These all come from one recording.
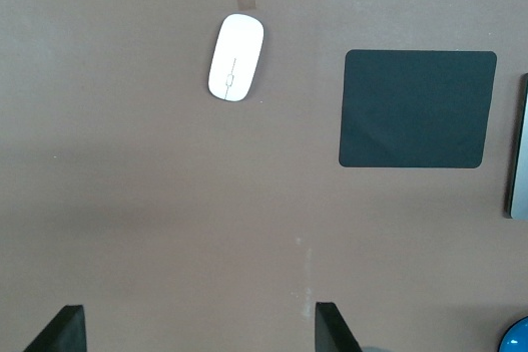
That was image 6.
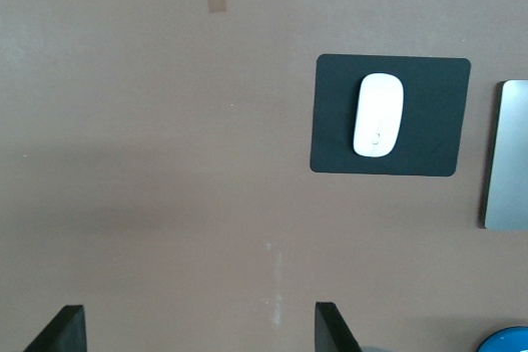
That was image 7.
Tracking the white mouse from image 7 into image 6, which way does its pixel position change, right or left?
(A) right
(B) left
B

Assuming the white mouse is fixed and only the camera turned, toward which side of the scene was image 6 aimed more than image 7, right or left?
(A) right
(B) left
A

